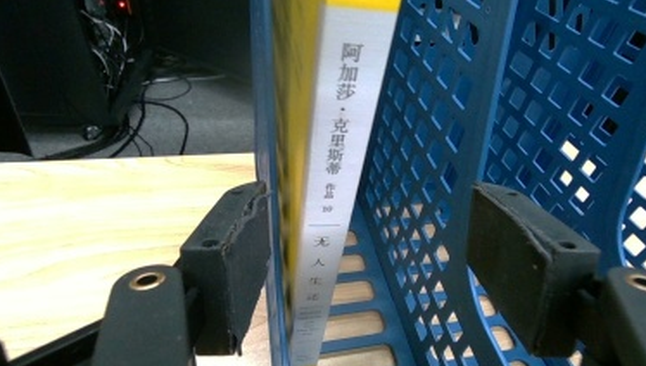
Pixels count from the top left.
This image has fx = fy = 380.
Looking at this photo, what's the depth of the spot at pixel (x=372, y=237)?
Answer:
About 286 millimeters
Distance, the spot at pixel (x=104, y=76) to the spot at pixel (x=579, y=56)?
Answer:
About 1470 millimeters
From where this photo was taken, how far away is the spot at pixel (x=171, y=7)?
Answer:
About 1594 millimeters
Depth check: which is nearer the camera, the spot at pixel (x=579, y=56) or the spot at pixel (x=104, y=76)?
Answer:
The spot at pixel (x=579, y=56)
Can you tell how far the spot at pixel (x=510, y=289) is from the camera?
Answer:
About 80 millimeters
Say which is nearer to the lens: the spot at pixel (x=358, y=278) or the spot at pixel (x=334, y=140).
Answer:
The spot at pixel (x=334, y=140)
